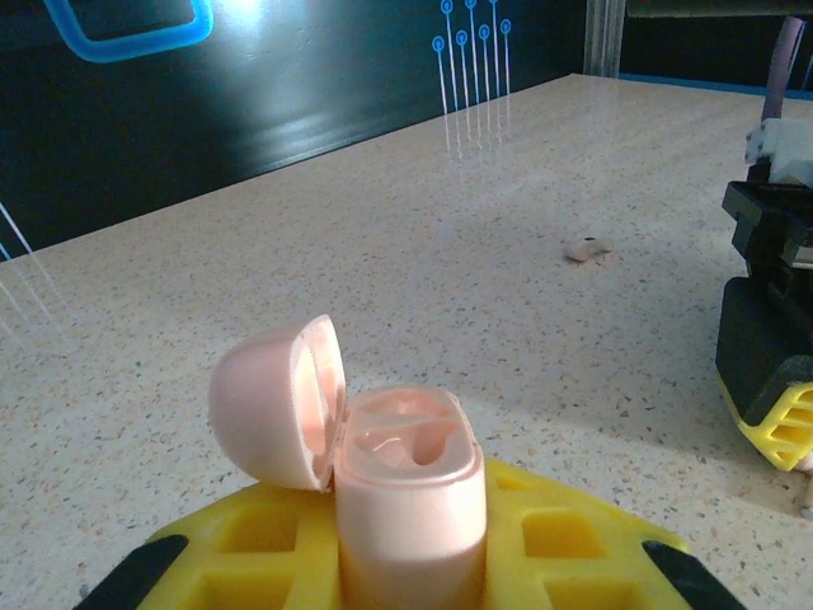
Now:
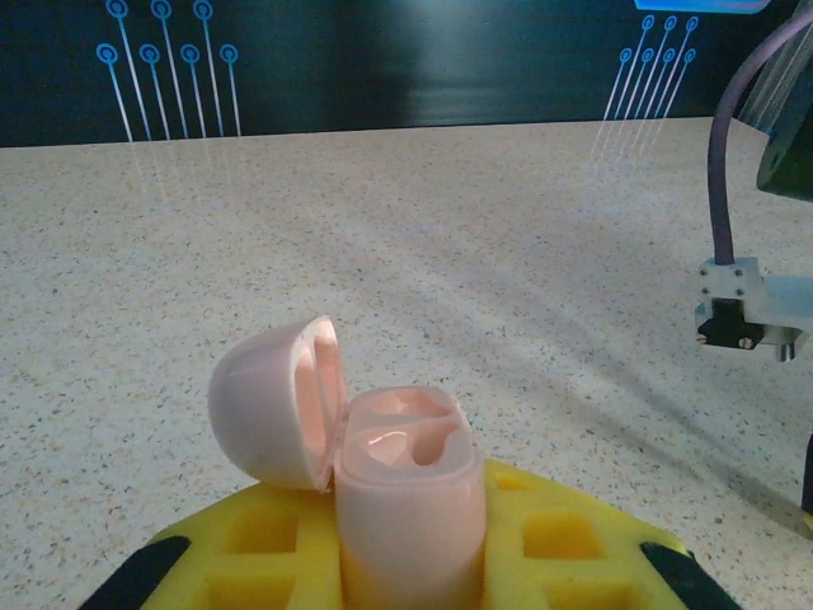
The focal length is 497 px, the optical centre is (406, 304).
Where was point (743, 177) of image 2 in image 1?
[594, 122]
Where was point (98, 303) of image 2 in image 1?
out of view
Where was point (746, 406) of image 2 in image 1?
[626, 376]
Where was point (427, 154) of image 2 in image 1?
[247, 206]
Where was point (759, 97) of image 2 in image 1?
[593, 47]
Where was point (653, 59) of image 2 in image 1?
[469, 39]
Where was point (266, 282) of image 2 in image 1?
[11, 421]
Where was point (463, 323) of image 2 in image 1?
hidden
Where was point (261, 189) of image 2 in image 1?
[40, 306]
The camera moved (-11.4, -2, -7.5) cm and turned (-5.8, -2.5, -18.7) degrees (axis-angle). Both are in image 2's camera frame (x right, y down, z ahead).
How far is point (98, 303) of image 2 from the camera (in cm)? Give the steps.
Same point in image 1: out of view, so can't triangulate
Depth by eye ≈ 33.3 cm
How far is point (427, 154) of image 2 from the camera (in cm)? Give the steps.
Same point in image 1: (247, 206)
Lens distortion: small
With the camera's turn undone = (247, 206) rotated by (5.8, 2.5, 18.7) degrees = (314, 111)
Shift in x = 314 − 427 = -113 px
Pixels from centre = 314 − 406 = -92 px
Depth = (focal length × move right − pixels from centre × move ahead) ÷ shift = (497 × (-11.4) − (-92) × (-7.5)) ÷ (-113) = (-5665.8 − 690) ÷ (-113) = -6355.8 ÷ (-113) = 56.2 cm
